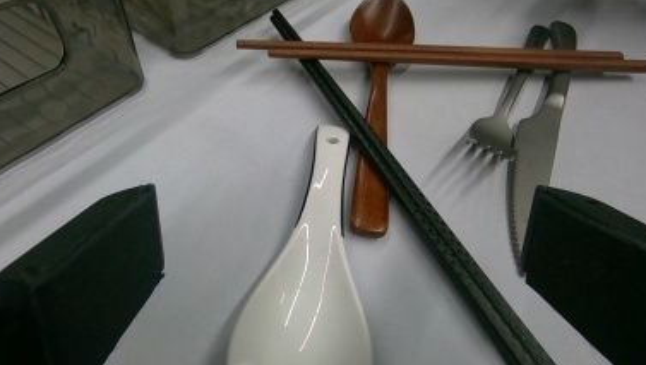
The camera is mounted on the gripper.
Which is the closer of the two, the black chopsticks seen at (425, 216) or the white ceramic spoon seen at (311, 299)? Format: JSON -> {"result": "white ceramic spoon"}
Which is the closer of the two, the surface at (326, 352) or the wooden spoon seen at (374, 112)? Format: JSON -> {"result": "surface at (326, 352)"}
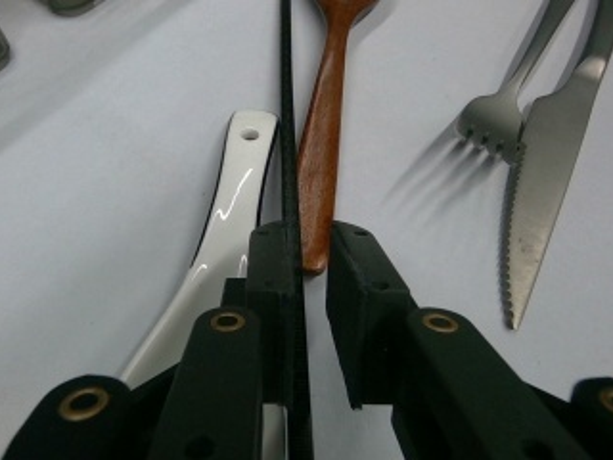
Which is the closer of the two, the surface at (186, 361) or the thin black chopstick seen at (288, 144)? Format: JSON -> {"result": "surface at (186, 361)"}
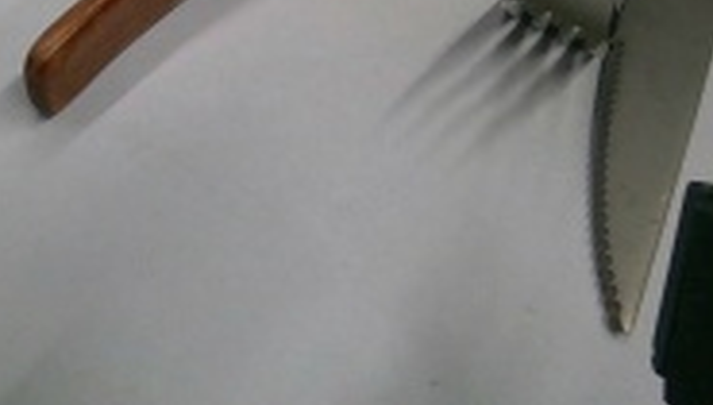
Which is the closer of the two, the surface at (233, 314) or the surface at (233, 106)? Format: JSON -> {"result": "surface at (233, 314)"}
